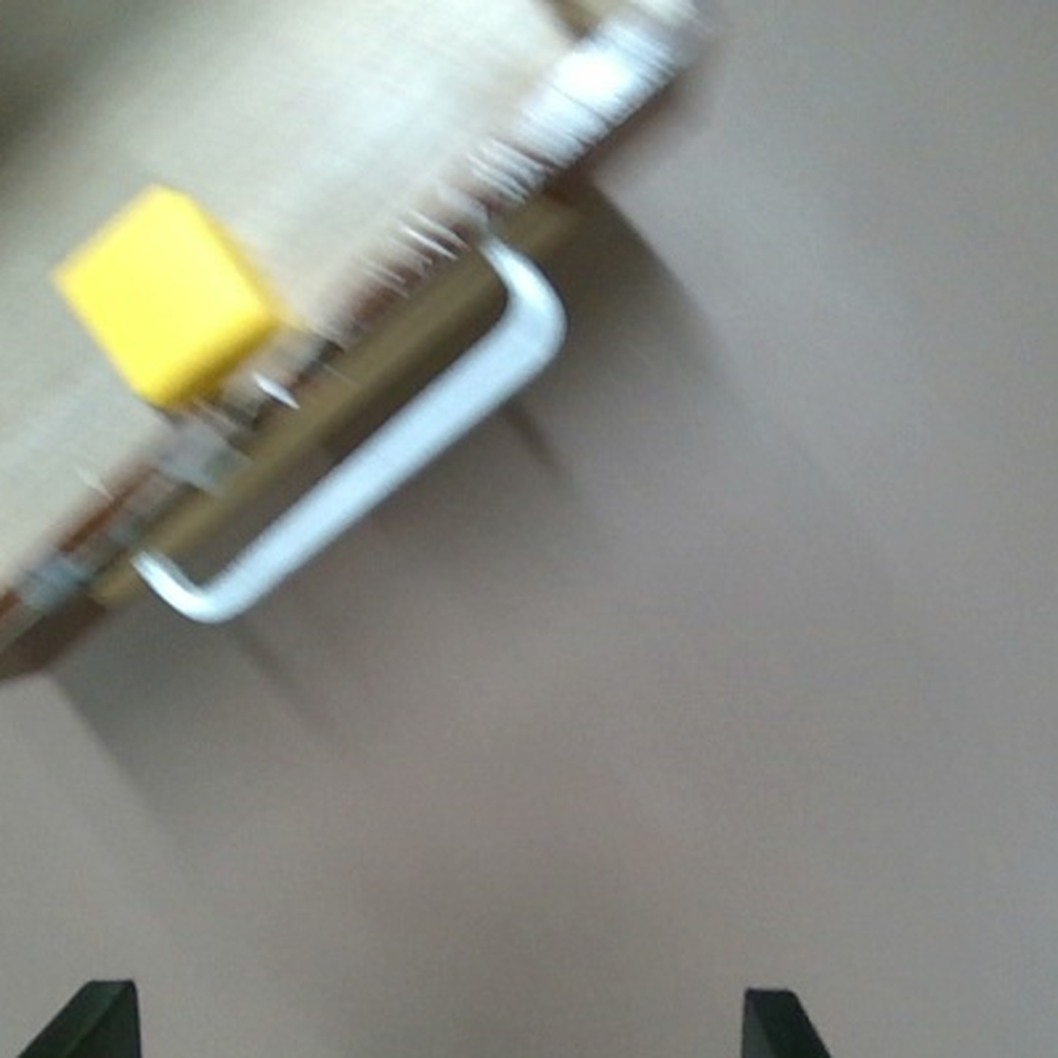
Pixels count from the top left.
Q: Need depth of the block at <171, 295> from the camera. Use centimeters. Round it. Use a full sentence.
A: The camera is separated from the block at <171, 295> by 32 centimeters.
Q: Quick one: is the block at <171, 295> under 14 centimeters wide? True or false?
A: True.
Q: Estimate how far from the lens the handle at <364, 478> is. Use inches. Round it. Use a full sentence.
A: Seen from the camera, the handle at <364, 478> lies at a depth of 14 inches.
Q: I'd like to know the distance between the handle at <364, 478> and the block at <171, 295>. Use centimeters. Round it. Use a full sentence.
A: A string stretched from the handle at <364, 478> to the block at <171, 295> would measure 8 centimeters.
